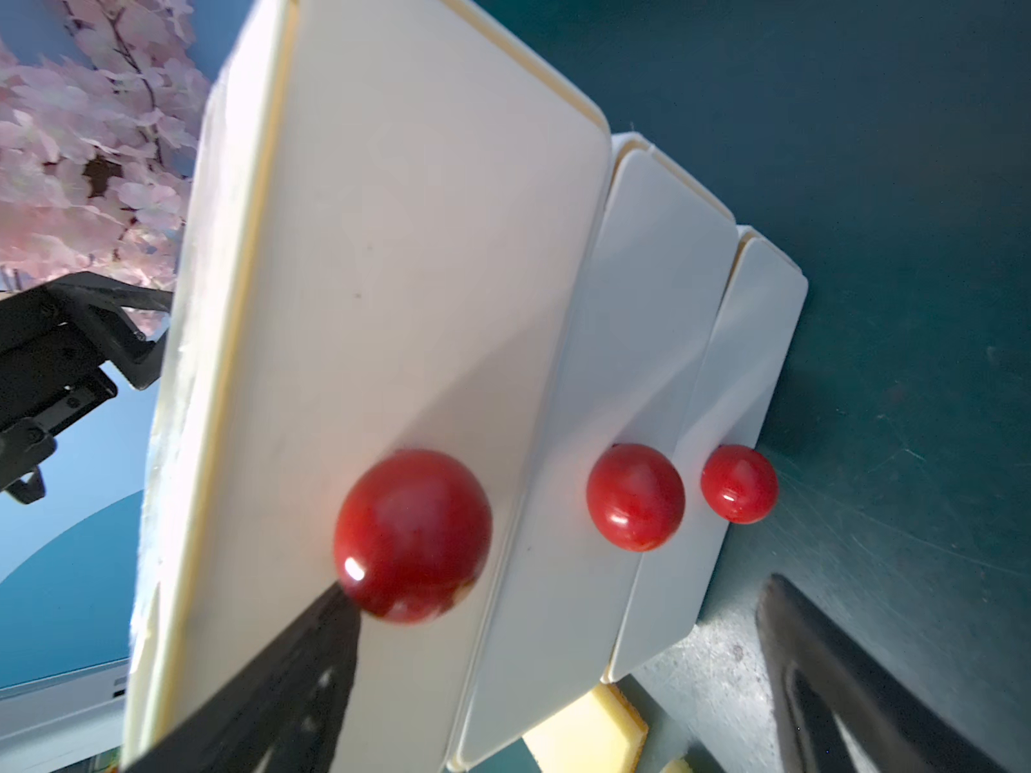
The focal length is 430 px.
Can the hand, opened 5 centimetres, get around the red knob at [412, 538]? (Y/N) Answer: Y.
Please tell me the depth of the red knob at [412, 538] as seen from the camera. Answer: 8.4 centimetres, roughly.
